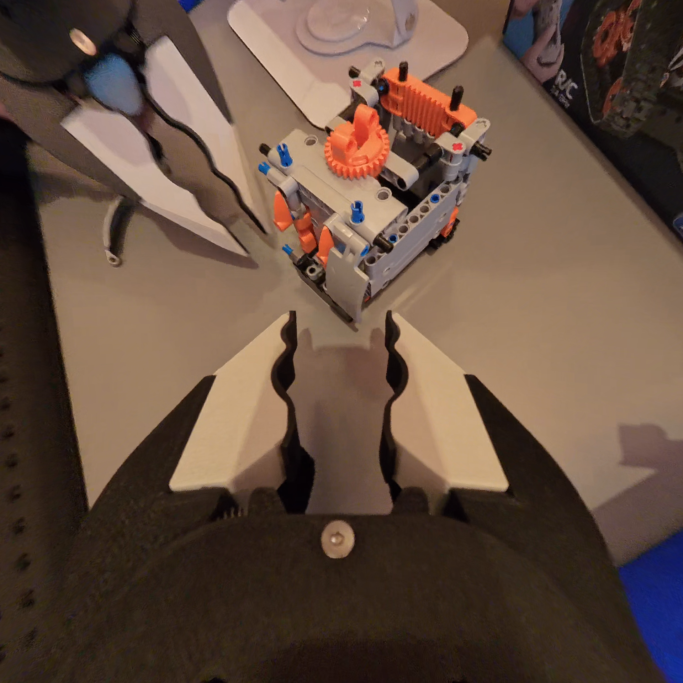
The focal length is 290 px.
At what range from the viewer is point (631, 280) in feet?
0.652

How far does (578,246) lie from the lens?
209 mm

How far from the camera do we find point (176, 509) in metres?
0.057

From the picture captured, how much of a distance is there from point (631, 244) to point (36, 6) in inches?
13.77

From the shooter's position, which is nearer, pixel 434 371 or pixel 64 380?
pixel 434 371

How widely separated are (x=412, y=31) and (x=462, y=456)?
366 millimetres

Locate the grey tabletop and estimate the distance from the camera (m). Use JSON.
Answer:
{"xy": [517, 332], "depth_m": 0.200}

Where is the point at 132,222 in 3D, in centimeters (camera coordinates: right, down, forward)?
(-19.3, -11.0, 26.4)

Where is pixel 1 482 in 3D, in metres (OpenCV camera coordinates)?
(-0.233, 0.096, 0.197)

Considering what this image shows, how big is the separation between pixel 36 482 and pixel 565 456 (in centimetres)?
34.9

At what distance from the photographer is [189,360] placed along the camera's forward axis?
0.225m

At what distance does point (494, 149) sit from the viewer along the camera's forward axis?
0.777ft

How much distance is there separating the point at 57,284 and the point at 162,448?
295 millimetres

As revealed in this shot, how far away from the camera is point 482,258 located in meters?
0.216

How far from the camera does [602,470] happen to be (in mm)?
175

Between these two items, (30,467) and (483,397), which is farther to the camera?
(30,467)

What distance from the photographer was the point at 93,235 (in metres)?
0.266

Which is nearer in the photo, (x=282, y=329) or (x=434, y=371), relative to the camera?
(x=434, y=371)
